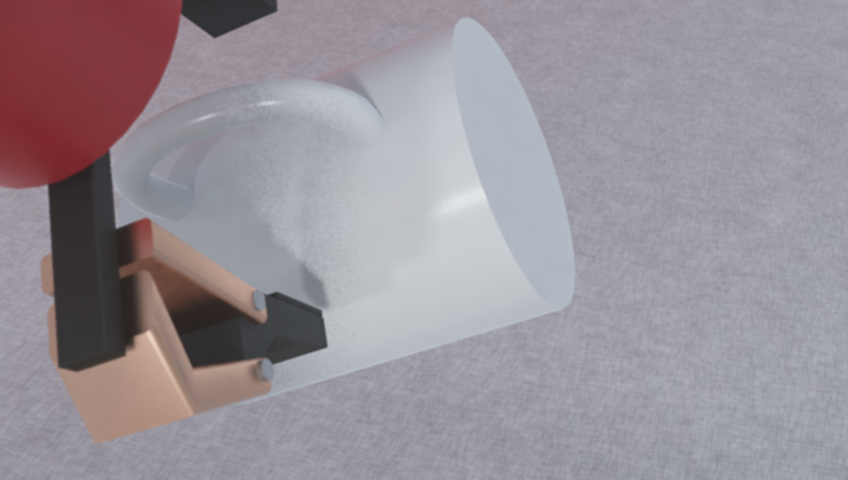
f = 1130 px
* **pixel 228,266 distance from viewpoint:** 296 mm.
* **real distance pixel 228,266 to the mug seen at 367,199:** 43 mm.
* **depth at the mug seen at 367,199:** 281 mm.
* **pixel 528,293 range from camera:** 288 mm.
